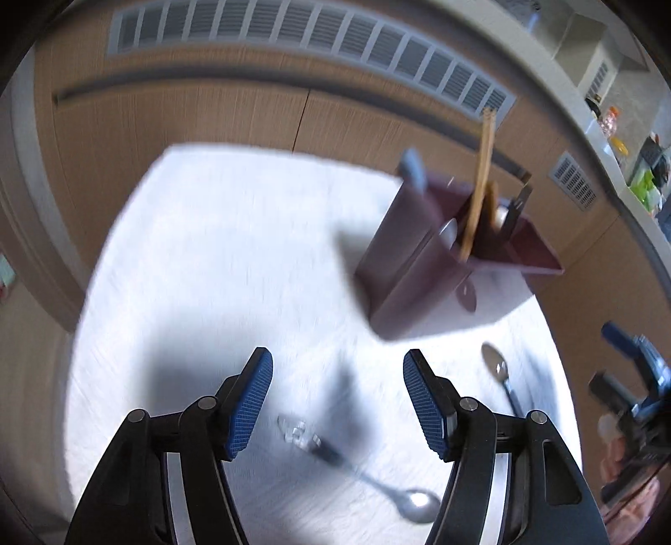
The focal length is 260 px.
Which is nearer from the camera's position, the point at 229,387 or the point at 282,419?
the point at 229,387

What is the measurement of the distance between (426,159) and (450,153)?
43 mm

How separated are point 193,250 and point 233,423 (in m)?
0.151

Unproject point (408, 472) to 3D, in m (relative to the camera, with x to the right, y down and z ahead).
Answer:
(0.048, 0.125, 0.133)

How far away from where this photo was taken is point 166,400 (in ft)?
0.375

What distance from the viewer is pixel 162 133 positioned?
0.841 feet

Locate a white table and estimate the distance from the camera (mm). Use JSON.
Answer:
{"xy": [210, 252], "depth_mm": 183}

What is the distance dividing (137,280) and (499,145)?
514 mm

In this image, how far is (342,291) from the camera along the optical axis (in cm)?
20.2

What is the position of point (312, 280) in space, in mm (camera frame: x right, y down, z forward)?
(-18, -3, 200)

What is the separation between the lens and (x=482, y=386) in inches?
7.54

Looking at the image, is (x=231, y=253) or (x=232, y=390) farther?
(x=231, y=253)

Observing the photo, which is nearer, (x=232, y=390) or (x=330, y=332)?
(x=232, y=390)

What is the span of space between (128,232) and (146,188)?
62 mm

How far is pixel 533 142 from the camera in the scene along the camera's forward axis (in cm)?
31.1

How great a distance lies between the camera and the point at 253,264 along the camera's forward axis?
0.624 feet

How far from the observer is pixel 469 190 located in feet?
0.571

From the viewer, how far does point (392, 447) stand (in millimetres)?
142
